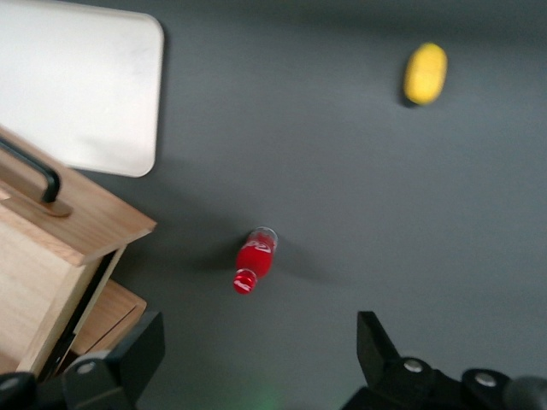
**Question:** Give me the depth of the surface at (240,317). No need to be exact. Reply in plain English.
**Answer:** The distance between the lens and the surface at (240,317) is 26 in.

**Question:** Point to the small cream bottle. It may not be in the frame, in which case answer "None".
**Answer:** None

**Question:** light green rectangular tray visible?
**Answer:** no

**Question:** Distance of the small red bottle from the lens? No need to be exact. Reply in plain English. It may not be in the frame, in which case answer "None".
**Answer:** Along the camera's viewing axis, the small red bottle is 19 in out.

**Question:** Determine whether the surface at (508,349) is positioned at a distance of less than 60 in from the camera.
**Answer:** yes

